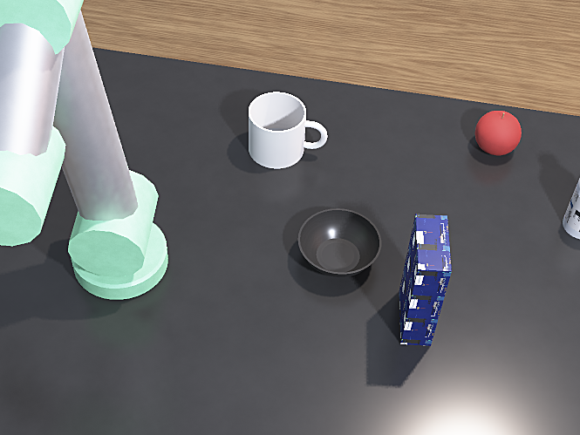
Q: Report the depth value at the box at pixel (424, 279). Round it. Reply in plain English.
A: Approximately 1.2m.
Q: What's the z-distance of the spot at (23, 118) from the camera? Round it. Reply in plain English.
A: Maybe 1.0m.
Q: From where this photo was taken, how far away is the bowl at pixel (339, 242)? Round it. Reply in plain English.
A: I'd estimate 1.4m.
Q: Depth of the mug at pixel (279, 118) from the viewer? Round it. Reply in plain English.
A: I'd estimate 1.5m.
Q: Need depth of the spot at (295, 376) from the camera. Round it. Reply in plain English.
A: 1.3m or so.
